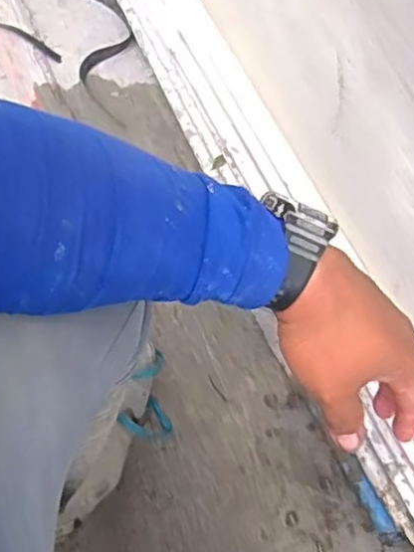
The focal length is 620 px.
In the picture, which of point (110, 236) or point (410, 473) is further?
point (410, 473)

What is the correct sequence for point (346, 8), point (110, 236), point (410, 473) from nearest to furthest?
point (110, 236), point (346, 8), point (410, 473)

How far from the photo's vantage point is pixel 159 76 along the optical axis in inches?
37.98

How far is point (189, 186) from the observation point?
34.9 centimetres

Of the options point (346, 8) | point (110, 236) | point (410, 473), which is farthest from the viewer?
point (410, 473)

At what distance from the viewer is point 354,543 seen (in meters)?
0.788

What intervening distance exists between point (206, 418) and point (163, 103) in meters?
0.525

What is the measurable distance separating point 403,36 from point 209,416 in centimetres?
51.9

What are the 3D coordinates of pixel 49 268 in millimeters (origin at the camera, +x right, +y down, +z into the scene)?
(-81, -4, 311)

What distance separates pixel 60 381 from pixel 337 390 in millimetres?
174

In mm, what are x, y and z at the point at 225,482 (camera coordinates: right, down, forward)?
(21, 268, 801)

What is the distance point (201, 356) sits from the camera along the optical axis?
35.29 inches

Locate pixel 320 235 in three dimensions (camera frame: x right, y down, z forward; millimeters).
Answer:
(62, -22, 362)

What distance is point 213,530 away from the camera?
769mm

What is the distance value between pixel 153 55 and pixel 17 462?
0.740 metres

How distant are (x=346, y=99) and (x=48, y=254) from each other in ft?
1.220

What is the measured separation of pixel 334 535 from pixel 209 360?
27.3 cm

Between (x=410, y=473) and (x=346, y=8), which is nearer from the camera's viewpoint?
(x=346, y=8)

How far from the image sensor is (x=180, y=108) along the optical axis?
3.086ft

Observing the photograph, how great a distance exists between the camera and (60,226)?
0.996 ft

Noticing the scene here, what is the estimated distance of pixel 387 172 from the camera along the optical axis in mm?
565

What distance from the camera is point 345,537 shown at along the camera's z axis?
2.590ft
